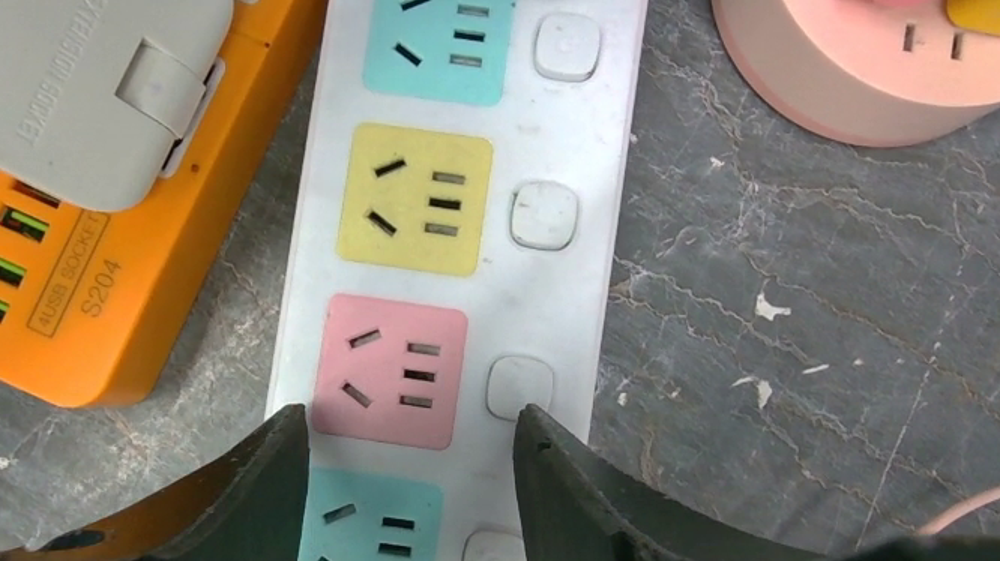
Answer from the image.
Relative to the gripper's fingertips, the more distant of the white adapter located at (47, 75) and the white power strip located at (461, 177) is the white adapter.
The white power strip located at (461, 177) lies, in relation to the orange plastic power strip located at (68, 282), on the right side of it in the image.
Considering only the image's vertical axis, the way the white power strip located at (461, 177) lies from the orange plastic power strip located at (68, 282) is up.
